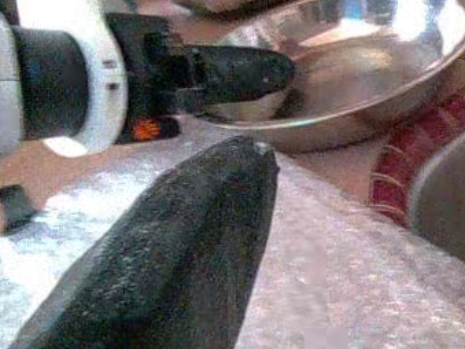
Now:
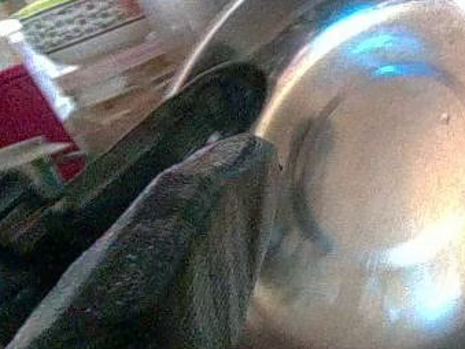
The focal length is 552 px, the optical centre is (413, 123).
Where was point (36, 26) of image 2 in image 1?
out of view
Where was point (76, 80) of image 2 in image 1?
out of view
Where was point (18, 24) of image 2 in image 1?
out of view
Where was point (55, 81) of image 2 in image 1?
out of view
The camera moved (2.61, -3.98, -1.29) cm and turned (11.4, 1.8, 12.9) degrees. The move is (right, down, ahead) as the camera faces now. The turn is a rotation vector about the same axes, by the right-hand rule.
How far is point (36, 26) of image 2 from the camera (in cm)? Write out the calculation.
Same point in image 1: out of view, so can't triangulate
Depth by eye ≈ 42.0 cm
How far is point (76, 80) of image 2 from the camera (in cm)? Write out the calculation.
Same point in image 1: out of view, so can't triangulate
Depth by eye ≈ 43.1 cm
